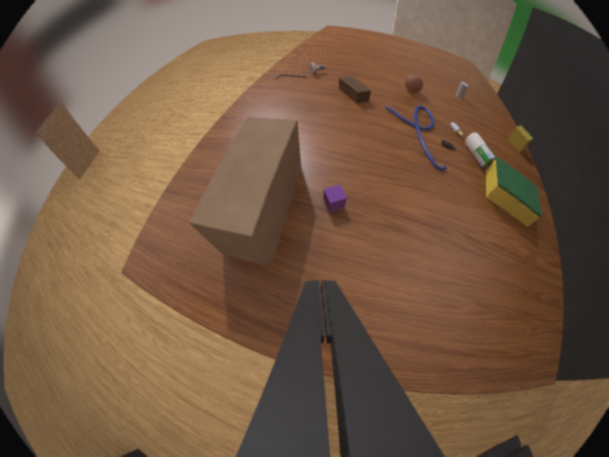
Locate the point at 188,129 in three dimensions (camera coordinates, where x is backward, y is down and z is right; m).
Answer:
(-1.784, -0.972, -1.130)

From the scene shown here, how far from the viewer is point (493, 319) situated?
0.601 feet

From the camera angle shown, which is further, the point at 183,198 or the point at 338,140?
the point at 338,140

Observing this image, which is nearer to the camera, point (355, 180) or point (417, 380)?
point (417, 380)

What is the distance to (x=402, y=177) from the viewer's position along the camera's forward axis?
0.277m

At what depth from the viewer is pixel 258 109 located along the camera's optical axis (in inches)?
14.32

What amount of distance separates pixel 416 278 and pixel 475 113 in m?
0.463

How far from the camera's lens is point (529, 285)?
0.192 meters

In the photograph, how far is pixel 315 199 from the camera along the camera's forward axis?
26.7cm

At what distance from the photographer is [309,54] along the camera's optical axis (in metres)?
0.492

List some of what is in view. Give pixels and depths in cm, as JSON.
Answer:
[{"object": "sponge", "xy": [513, 192], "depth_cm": 21.6}, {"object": "cube", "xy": [334, 198], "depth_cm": 24.2}, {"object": "plug", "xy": [448, 145], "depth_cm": 30.1}, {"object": "box", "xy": [251, 190], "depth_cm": 17.9}, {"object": "battery", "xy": [480, 150], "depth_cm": 27.2}, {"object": "block", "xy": [354, 89], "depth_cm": 34.1}]

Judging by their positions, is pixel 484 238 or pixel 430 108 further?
pixel 430 108

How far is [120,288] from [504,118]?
2.120m

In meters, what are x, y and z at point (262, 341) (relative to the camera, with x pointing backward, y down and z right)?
(-0.197, 0.113, -0.043)

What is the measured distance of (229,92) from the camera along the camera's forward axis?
203.7 cm

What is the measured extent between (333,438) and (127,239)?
1.864m

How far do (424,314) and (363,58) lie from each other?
63.9 centimetres

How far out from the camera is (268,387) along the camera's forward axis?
0.200ft
